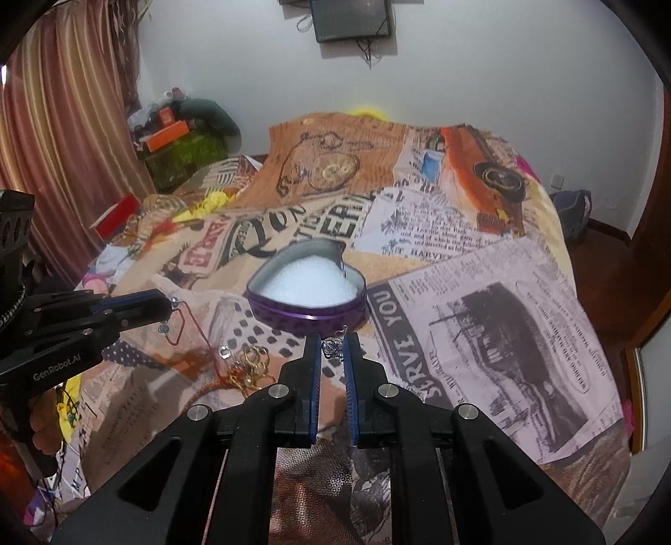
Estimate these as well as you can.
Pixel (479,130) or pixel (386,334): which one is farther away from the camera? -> I'd go with pixel (479,130).
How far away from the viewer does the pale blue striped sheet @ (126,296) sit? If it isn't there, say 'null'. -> null
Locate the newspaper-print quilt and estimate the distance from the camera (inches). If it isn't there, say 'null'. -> (482,315), 7.8 inches
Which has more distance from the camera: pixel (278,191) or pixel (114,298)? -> Pixel (278,191), by depth.
